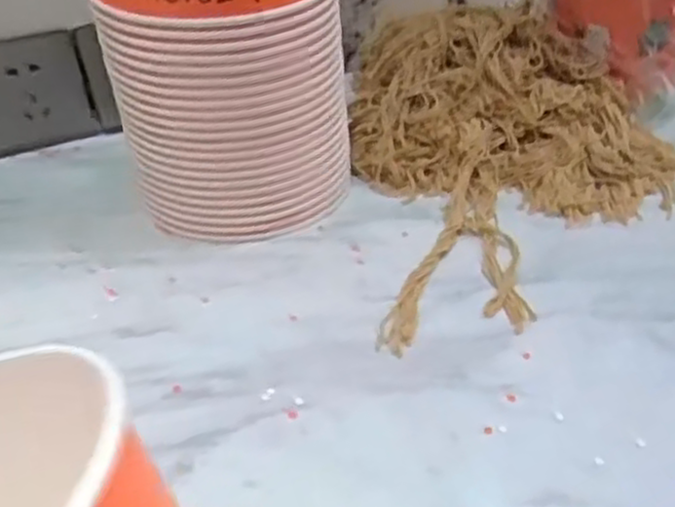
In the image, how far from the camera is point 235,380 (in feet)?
1.55

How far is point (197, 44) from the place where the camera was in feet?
1.67

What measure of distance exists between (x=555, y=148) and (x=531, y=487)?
321mm

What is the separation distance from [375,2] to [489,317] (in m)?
0.41

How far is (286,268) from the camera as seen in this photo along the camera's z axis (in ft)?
1.82

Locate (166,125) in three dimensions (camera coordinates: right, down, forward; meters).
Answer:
(-0.114, -0.086, 0.549)

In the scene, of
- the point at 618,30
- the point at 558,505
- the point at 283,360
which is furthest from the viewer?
the point at 618,30

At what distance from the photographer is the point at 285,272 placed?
55.2cm

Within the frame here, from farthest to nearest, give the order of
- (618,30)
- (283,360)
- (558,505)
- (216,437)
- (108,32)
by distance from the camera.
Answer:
(618,30) > (108,32) > (283,360) > (216,437) > (558,505)

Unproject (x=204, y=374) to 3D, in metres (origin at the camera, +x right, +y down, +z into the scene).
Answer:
(-0.078, 0.072, 0.479)

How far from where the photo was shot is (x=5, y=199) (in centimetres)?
65.9

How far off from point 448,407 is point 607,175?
27.5cm

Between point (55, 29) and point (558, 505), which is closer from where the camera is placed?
point (558, 505)

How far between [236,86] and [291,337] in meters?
0.17

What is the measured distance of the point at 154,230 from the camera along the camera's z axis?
606 millimetres

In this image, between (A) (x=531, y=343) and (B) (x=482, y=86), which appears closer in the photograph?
(A) (x=531, y=343)

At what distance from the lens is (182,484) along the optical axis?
0.41 metres

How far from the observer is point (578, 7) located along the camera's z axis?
0.65 meters

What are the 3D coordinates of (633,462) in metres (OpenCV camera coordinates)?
(0.158, 0.112, 0.401)

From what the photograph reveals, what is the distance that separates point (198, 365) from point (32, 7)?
0.35 m

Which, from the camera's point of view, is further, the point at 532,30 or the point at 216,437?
the point at 532,30

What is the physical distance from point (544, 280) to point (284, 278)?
0.589 feet

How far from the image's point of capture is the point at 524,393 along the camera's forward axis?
447mm
